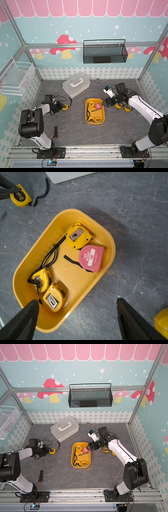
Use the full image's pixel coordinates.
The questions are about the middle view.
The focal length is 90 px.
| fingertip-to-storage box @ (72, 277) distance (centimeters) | 16.3 |
